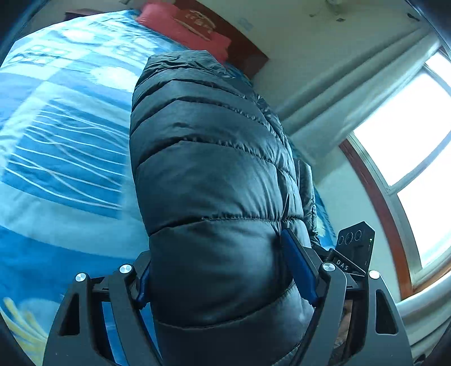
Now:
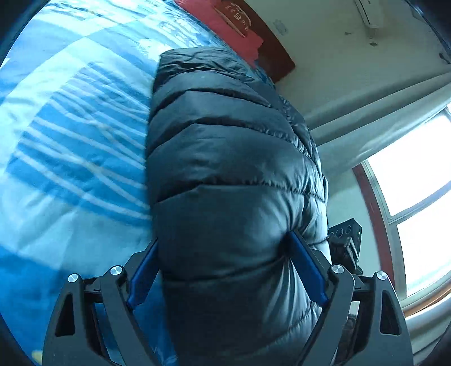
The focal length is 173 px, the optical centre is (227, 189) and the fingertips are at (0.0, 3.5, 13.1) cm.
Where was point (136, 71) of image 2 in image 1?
[85, 98]
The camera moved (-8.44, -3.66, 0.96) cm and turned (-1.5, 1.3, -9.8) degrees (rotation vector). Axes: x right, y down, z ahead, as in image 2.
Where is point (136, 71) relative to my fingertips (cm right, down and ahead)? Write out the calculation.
Match in image 1: (85, 98)
Lens distortion: too large to triangulate
Depth ~ 15.8 cm
Right of the camera ~ -11.4 cm
Down from the camera ~ -14.8 cm
Offset = (right, down, depth) - fingertips = (-11.4, -14.8, 15.8) - (0.0, 3.5, 13.1) = (-11.4, -18.3, 2.7) cm
Would the fingertips close on that exact spot? no
